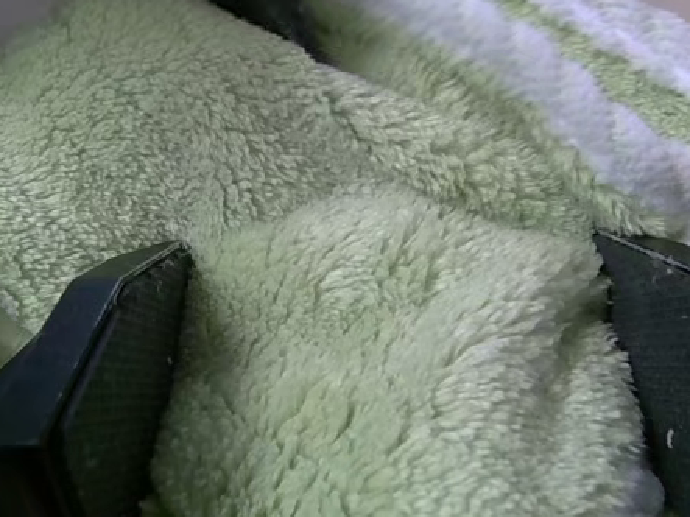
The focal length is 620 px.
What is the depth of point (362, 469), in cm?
6.8
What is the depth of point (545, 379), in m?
0.08
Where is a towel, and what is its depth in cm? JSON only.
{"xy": [401, 416], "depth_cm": 7.1}
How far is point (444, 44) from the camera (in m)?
0.11
